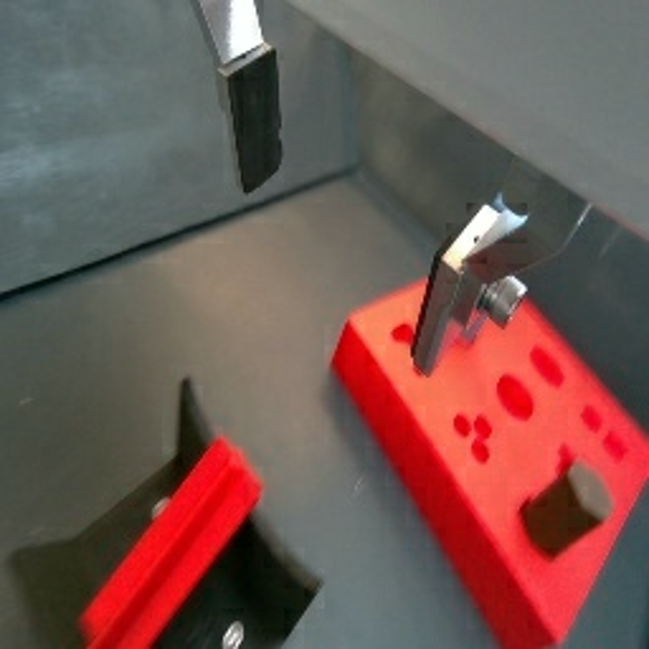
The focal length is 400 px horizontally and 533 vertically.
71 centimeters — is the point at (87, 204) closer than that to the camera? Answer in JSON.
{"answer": true}
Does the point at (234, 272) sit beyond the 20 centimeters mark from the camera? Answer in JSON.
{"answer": true}
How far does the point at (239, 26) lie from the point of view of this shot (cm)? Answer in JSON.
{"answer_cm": 13.5}
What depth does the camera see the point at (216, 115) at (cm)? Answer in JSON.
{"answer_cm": 44.3}
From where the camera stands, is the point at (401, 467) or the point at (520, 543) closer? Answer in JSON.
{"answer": "point at (520, 543)"}
